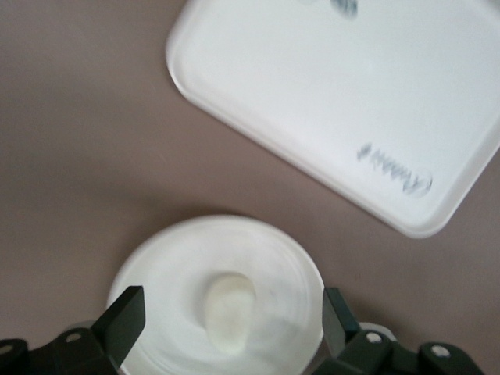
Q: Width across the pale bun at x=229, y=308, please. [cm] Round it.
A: My estimate is 5 centimeters.
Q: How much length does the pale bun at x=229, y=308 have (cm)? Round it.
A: Estimated 8 centimeters.
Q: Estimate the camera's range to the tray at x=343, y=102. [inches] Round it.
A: It's about 11 inches away.
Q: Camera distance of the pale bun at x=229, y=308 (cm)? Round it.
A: About 28 centimeters from the camera.
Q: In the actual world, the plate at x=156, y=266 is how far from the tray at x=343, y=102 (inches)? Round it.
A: Just about 9 inches.
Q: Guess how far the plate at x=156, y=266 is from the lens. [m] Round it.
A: Maybe 0.27 meters.
